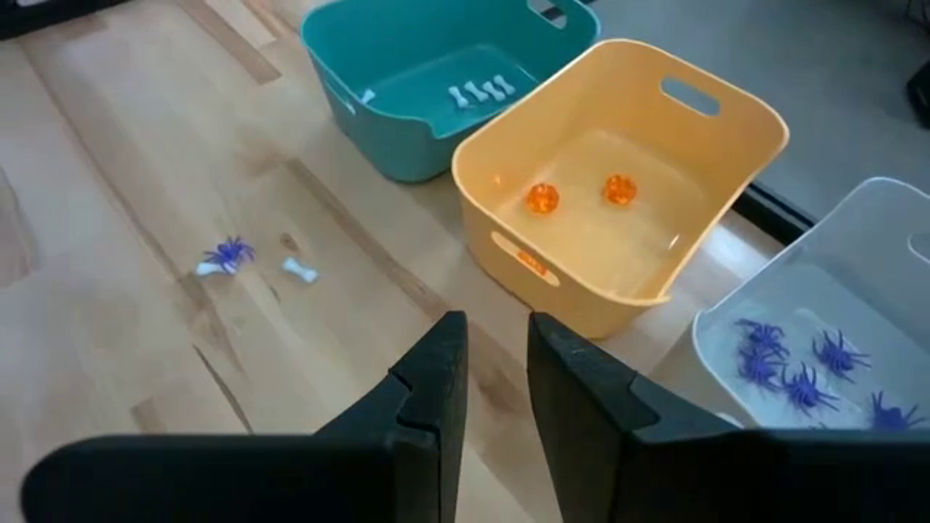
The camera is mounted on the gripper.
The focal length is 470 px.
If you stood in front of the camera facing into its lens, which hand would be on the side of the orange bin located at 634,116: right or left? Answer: left
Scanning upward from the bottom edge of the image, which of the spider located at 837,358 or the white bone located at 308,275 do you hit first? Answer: the spider
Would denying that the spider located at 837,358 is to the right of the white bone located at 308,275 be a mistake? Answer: yes
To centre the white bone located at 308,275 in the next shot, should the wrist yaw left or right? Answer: left
